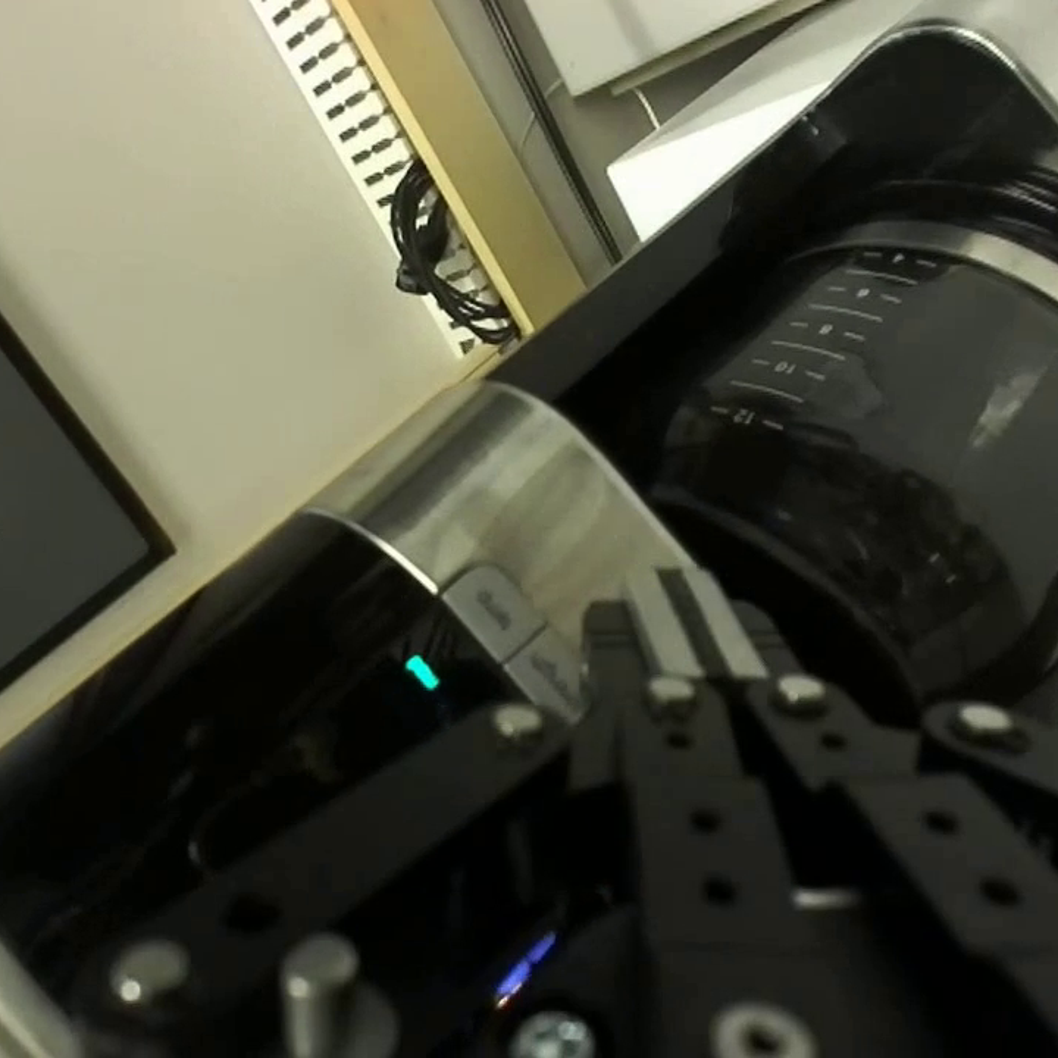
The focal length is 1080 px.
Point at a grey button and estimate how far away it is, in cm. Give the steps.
Position in the image: (482, 597)
Edge pixels: (461, 574), (524, 644)
Span in the image = √((524 - 461)² + (644 - 574)²) = 94 px
Physical span ≈ 1.6 cm
Depth = focal length · physical span / span in the image = 1080 · 1.6 / 94 = 18.4 cm
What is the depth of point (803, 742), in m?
0.120
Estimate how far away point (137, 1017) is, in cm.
7.9
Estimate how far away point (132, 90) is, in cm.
50.7
